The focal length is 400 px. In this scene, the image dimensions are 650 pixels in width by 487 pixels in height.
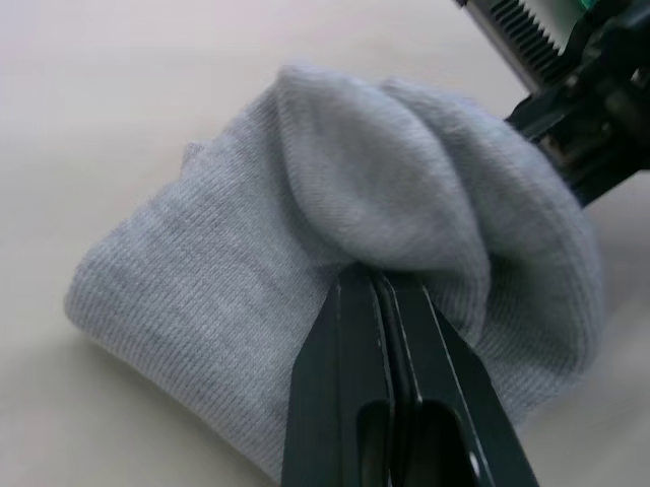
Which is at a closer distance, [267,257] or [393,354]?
[393,354]

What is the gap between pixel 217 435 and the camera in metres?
0.084

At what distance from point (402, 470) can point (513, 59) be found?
121mm

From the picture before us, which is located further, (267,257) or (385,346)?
(267,257)

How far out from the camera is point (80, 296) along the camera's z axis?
0.240ft

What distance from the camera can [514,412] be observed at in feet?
0.270

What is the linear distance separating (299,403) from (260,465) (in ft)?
0.076

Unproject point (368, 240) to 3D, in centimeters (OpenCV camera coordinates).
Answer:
(0.9, 0.0, 8.1)

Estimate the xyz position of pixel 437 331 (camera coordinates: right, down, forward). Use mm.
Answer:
(18, 15, 66)

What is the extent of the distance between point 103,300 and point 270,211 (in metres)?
0.038

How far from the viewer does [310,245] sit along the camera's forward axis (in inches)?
3.67

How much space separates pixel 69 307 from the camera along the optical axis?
75 mm

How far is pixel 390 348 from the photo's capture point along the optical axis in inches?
2.55

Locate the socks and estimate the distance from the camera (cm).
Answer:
[335,233], 8.6 cm

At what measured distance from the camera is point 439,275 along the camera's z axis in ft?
0.255

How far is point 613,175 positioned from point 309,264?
0.287 feet

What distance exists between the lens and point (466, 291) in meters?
0.077

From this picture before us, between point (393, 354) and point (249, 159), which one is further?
point (249, 159)
